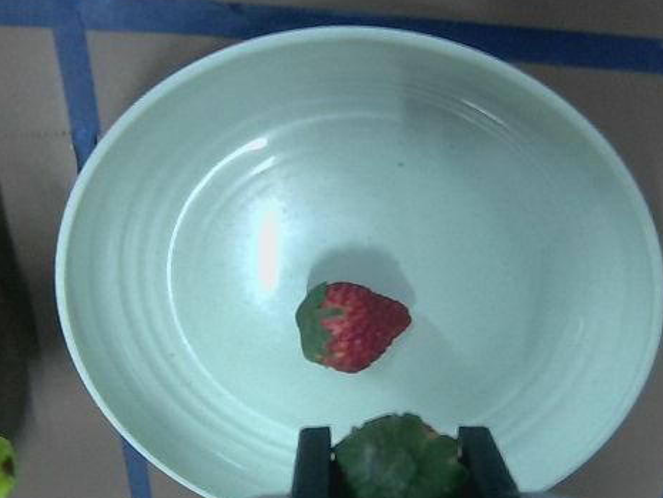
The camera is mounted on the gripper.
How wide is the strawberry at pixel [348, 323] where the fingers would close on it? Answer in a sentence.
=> I'd put it at 1.3 in.
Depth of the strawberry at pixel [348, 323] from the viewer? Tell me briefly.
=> Estimated at 8.5 in.
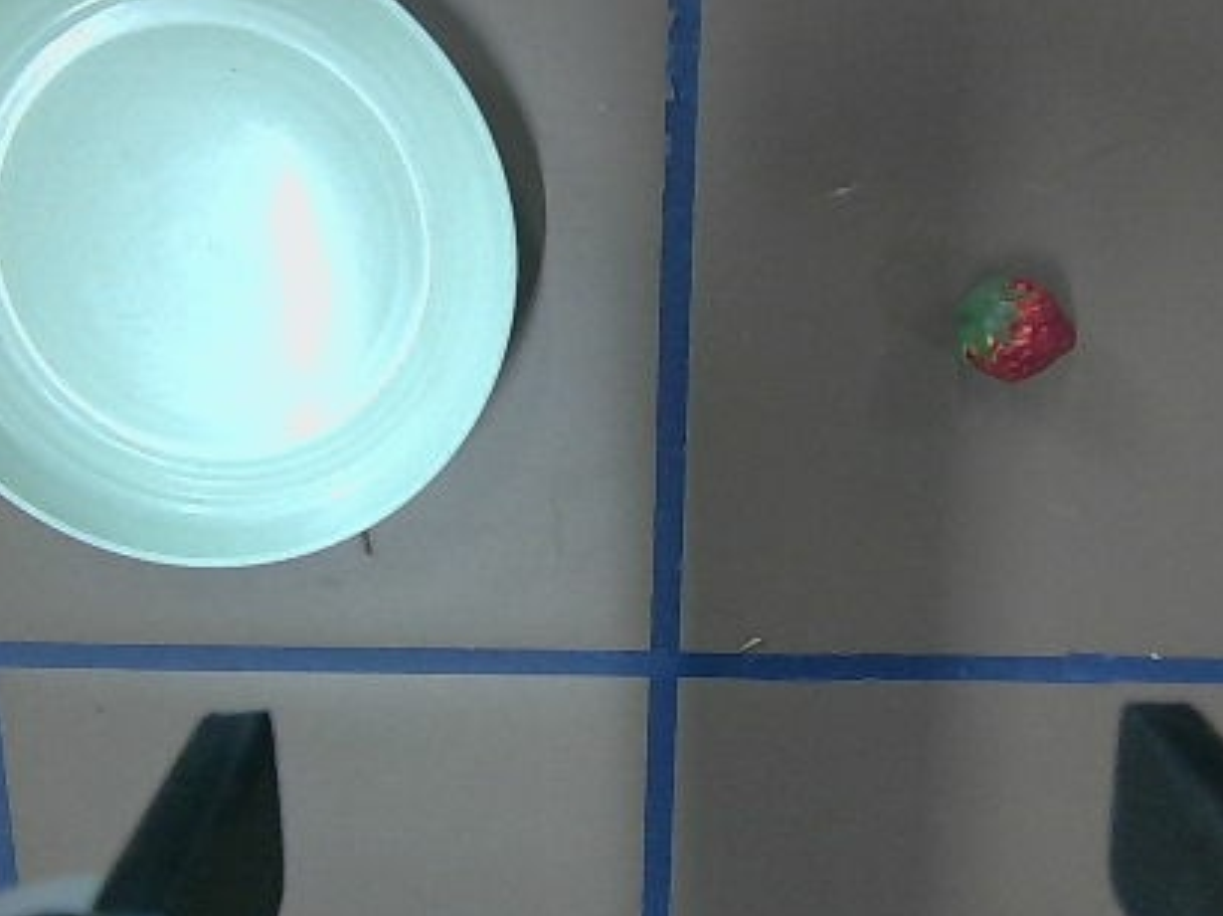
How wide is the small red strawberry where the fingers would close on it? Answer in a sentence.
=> I'd put it at 1.2 in.
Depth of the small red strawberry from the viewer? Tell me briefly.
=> Estimated at 16.4 in.
